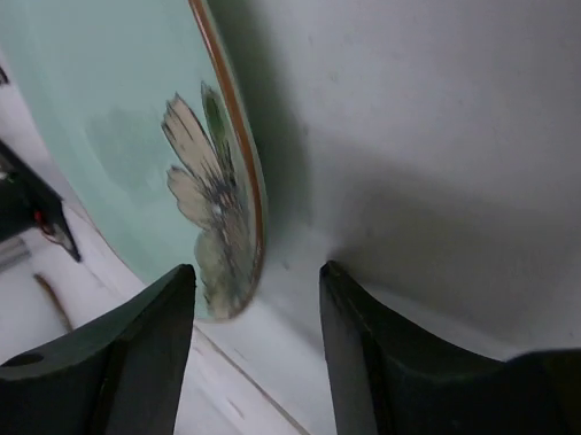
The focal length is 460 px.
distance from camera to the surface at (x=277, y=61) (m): 0.114
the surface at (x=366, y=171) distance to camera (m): 0.111
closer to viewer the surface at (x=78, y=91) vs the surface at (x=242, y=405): surface at (x=78, y=91)
